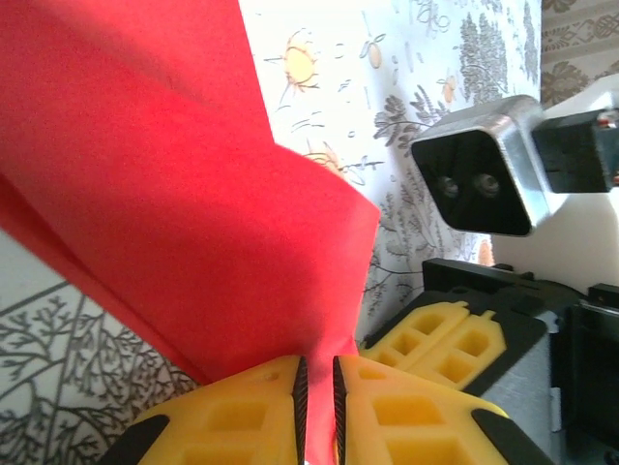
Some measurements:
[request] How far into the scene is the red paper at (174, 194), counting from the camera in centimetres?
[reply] 6.8
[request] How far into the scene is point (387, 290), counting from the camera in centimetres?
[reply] 15.8
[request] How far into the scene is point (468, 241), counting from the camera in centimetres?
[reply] 25.6
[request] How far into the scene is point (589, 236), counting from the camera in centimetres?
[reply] 12.6
